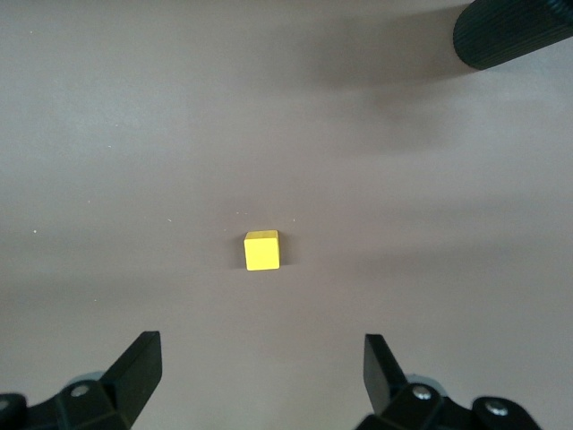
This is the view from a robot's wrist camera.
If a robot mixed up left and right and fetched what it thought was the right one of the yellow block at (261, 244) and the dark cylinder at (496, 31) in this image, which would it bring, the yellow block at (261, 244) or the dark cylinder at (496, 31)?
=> the yellow block
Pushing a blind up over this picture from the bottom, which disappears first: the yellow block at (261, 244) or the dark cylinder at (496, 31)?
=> the yellow block
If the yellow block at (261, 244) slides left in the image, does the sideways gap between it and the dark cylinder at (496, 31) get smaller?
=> no
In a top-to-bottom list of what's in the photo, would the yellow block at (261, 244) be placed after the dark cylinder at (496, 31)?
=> yes
